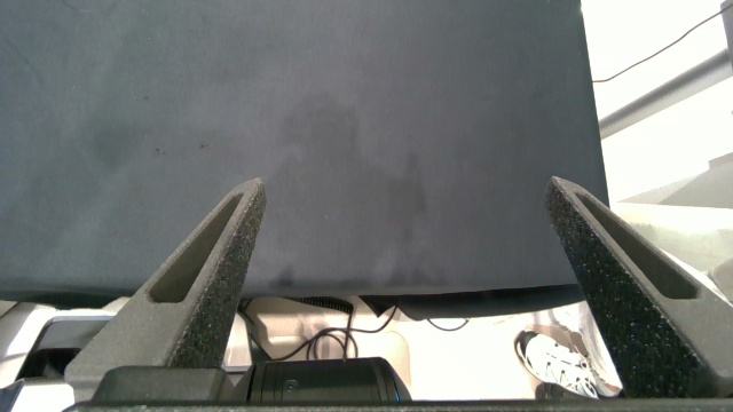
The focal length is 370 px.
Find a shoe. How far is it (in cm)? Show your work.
Position in the image: (558, 365)
Opposite edges: (548, 383), (567, 349)
Span in the image = sqrt((567 - 548)^2 + (383 - 349)^2) = 39 px
Physical span: about 11.3 cm
Depth = focal length * physical span / span in the image = 370 * 11.3 / 39 = 107.2 cm
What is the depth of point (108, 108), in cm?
28.4
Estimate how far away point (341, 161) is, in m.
0.312
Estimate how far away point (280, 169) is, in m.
0.300
